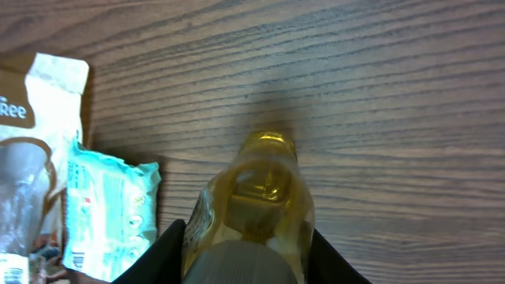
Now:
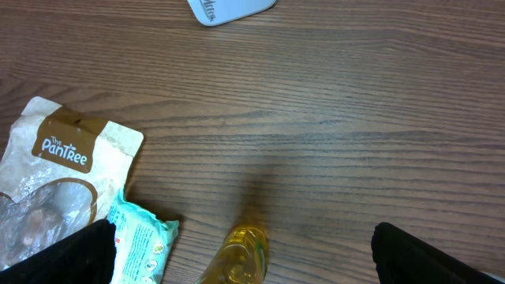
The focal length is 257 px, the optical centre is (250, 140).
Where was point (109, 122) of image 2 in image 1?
[38, 55]
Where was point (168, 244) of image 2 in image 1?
[149, 193]
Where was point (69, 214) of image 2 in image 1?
[23, 181]
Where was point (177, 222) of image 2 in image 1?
[155, 165]
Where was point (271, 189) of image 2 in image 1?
[268, 101]
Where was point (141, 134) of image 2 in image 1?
[85, 63]
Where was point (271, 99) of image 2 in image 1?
out of view
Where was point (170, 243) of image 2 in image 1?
[152, 191]
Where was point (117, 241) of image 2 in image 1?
[87, 200]
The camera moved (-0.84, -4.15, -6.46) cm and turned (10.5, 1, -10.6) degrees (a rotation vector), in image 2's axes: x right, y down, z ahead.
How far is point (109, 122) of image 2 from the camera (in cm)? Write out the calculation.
Same point in image 1: (38, 55)
Lens distortion: small
With the camera's turn undone = (38, 55) rotated by (-10.5, -1, 10.6) degrees = (57, 68)
Shift in y = 68 - 122 = -54 px
Pixels from centre = 68 - 140 = -72 px
Depth = (focal length × move down - pixels from centre × move ahead) / shift = (257 × (-4.15) - (-72) × (-6.46)) / (-54) = (-1066.55 - 465.12) / (-54) = -1531.67 / (-54) = 28.4 cm
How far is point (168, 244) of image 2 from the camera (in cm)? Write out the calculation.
Same point in image 1: (149, 193)
Lens distortion: small
With the camera's turn undone = (149, 193) rotated by (-10.5, -1, 10.6) degrees = (126, 223)
Shift in x = 126 - 168 = -42 px
Pixels from centre = 126 - 250 = -124 px
Depth = (focal length × move right - pixels from centre × move ahead) / shift = (257 × (-0.84) - (-124) × (-6.46)) / (-42) = (-215.88 - 801.04) / (-42) = -1016.92 / (-42) = 24.2 cm
